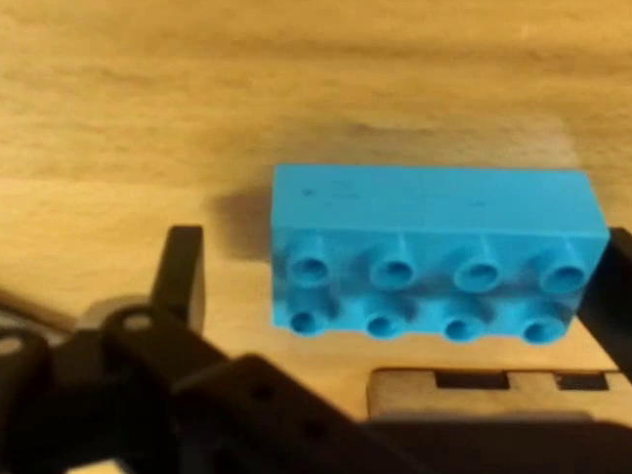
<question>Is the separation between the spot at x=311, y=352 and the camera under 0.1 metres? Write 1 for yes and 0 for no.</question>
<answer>0</answer>
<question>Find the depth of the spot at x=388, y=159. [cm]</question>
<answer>15.1 centimetres, roughly.</answer>
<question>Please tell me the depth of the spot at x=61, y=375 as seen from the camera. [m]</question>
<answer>About 0.107 metres.</answer>
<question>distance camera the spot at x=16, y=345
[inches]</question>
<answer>Somewhere near 4.1 inches.</answer>
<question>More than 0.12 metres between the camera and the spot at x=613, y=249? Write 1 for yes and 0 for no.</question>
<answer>1</answer>
